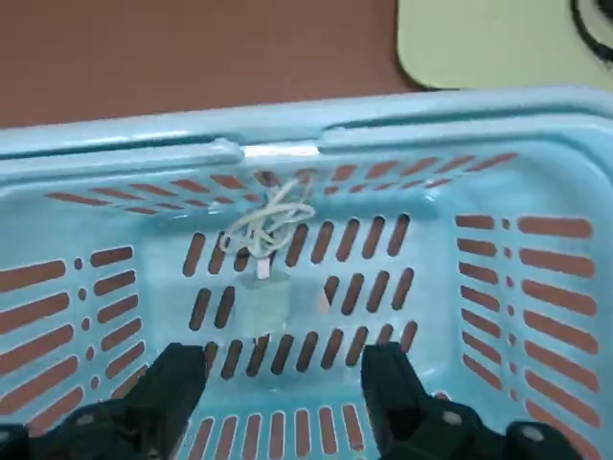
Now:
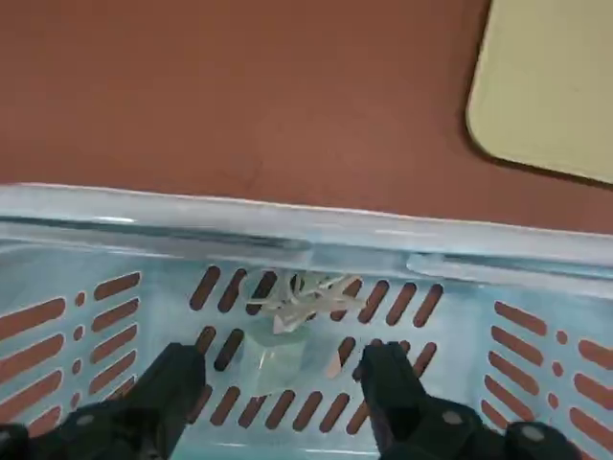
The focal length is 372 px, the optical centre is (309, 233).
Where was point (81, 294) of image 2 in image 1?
[78, 260]
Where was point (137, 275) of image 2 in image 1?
[129, 249]
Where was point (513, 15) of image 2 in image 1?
out of view
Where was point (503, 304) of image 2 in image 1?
[461, 216]
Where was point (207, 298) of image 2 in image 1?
[197, 263]
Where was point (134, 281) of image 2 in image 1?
[128, 255]
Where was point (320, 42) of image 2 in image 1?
[254, 15]
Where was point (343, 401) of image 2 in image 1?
[338, 336]
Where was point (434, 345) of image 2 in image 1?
[411, 270]
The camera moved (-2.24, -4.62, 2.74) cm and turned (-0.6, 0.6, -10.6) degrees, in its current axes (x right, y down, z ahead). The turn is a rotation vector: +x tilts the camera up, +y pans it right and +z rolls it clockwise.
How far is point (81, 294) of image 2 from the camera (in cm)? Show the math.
Same point in image 1: (78, 260)
Lens distortion: small
Corrected for the turn = (78, 260) rotated by (0.6, -0.6, 10.6) degrees = (72, 213)
Disparity in y = 213 - 294 = -81 px
Pixels from centre = 213 - 233 = -20 px
Depth = (focal length * move down - pixels from centre * move ahead) / disparity = (372 * (-4.62) - (-20) * 2.74) / (-81) = (-1718.64 - (-54.8)) / (-81) = -1663.84 / (-81) = 20.5 cm
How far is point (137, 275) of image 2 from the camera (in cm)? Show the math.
Same point in image 1: (129, 249)
Lens distortion: small
Corrected for the turn = (129, 249) rotated by (0.6, -0.6, 10.6) degrees = (125, 211)
Disparity in y = 211 - 275 = -64 px
Pixels from centre = 211 - 233 = -22 px
Depth = (focal length * move down - pixels from centre * move ahead) / disparity = (372 * (-4.62) - (-22) * 2.74) / (-64) = (-1718.64 - (-60.28)) / (-64) = -1658.36 / (-64) = 25.9 cm
